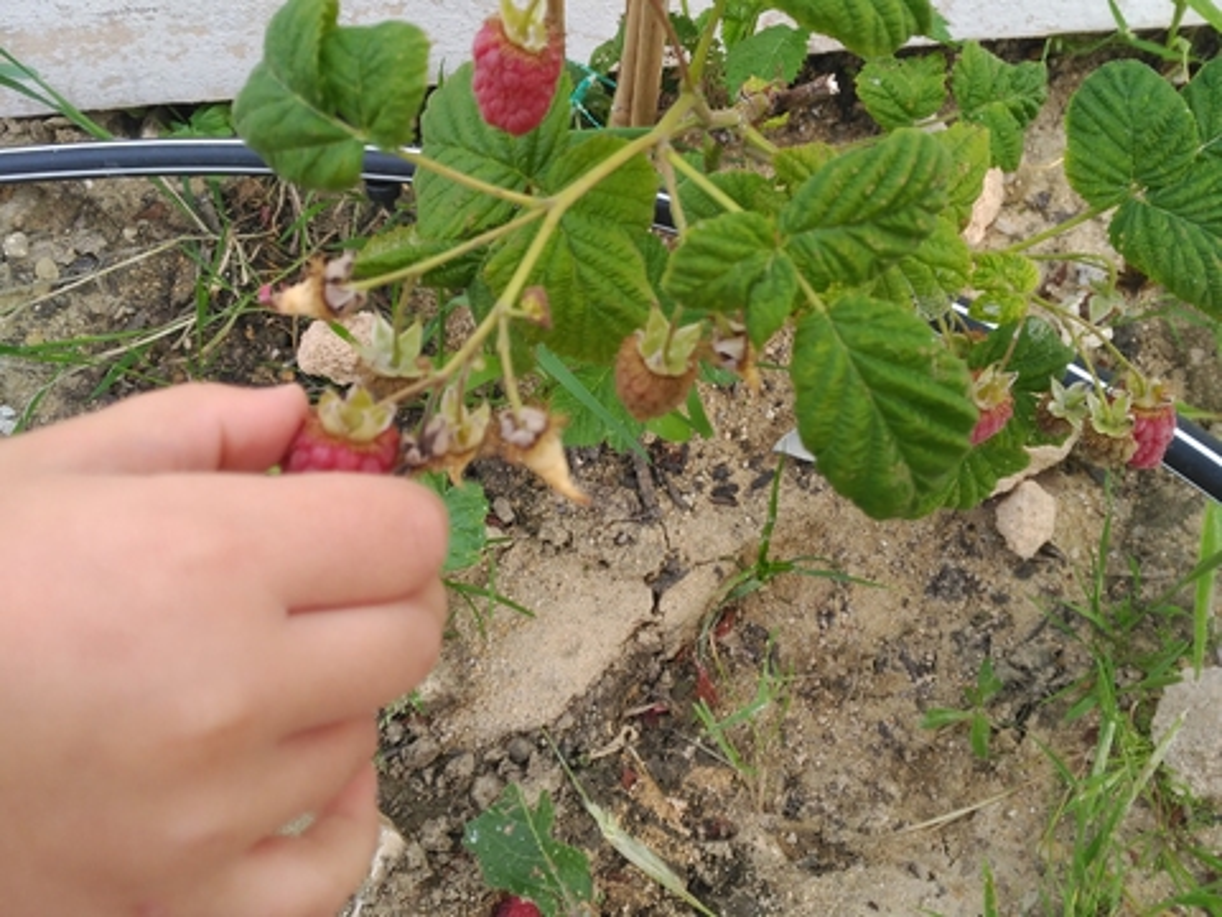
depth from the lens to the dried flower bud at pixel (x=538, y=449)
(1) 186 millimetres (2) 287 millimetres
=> (2) 287 millimetres
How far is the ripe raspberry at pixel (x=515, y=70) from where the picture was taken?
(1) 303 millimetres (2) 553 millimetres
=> (1) 303 millimetres
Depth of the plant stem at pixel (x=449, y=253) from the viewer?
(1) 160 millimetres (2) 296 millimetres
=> (2) 296 millimetres
